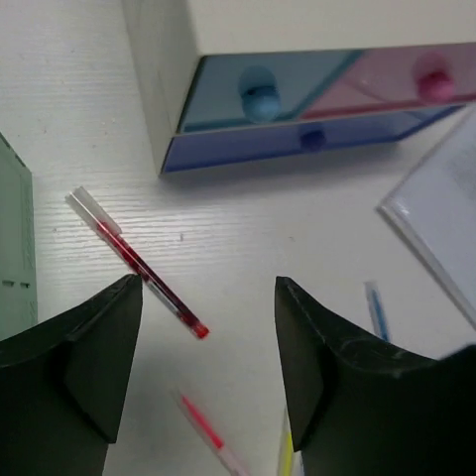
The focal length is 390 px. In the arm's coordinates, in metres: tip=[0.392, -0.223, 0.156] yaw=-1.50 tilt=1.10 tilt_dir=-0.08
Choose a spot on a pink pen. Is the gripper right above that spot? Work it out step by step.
Pink pen: at (195, 416)
Where the gripper would land: (160, 299)
Error right in the picture ~ 0.028 m
Error up in the picture ~ -0.082 m
Picture right, in the arm's axes = (cos(yaw), sin(yaw)) = (cos(-1.50), sin(-1.50)) = (0.071, -0.997)
Picture up, in the arm's axes = (-sin(yaw), cos(yaw)) = (0.997, 0.071)
Move = error right * picture right + error up * picture up = 0.028 * (0.071, -0.997) + (-0.082) * (0.997, 0.071) = (-0.080, -0.034) m
Target = tip + move = (0.392, -0.223) + (-0.080, -0.034) = (0.312, -0.257) m
Length of the move = sqrt((-0.080)**2 + (-0.034)**2) = 0.087 m
Lined up (within 0.02 m)? 0.087 >= 0.02, so no
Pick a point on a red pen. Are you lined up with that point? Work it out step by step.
Red pen: at (83, 203)
Where the gripper would land: (160, 299)
Error right in the picture ~ -0.056 m
Error up in the picture ~ 0.067 m
Picture right, in the arm's axes = (cos(yaw), sin(yaw)) = (cos(-1.50), sin(-1.50)) = (0.071, -0.997)
Picture up, in the arm's axes = (-sin(yaw), cos(yaw)) = (0.997, 0.071)
Move = error right * picture right + error up * picture up = -0.056 * (0.071, -0.997) + 0.067 * (0.997, 0.071) = (0.063, 0.061) m
Target = tip + move = (0.392, -0.223) + (0.063, 0.061) = (0.455, -0.162) m
Length of the move = sqrt(0.063**2 + 0.061**2) = 0.088 m
Lined up (within 0.02 m)? 0.088 >= 0.02, so no
